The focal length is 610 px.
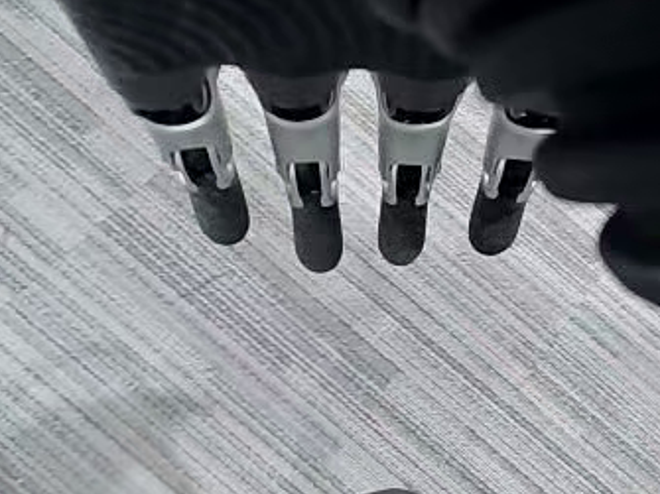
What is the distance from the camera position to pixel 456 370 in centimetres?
60.0

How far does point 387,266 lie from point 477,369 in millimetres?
139

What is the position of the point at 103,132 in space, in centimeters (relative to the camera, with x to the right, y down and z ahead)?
(-22.0, -10.8, 63.4)

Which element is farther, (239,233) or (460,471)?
(460,471)

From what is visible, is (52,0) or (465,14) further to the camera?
(52,0)

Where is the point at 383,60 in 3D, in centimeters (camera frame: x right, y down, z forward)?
(0.8, -2.6, 9.2)

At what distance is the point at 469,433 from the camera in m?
0.578

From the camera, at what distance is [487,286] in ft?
2.100

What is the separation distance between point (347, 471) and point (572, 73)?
0.538m

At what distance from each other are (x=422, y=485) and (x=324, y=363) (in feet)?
0.490

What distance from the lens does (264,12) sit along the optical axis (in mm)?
83

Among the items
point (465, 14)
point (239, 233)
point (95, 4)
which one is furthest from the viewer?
point (239, 233)

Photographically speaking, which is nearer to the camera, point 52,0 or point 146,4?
point 146,4

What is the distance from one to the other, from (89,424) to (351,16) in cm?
53.7

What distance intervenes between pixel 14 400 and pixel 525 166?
0.526 meters

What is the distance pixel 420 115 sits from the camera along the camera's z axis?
0.136 m

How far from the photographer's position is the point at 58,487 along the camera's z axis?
0.519 meters

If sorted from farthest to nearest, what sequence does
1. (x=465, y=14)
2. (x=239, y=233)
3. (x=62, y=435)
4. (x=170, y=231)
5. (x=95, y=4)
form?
(x=170, y=231)
(x=62, y=435)
(x=239, y=233)
(x=95, y=4)
(x=465, y=14)

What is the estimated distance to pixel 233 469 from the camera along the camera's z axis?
539 millimetres

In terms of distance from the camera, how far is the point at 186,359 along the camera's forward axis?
0.569 metres

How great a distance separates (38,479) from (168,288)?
0.656 ft

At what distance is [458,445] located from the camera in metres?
0.572

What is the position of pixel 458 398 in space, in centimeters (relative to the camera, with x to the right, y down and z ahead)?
(12.7, 15.0, 59.0)
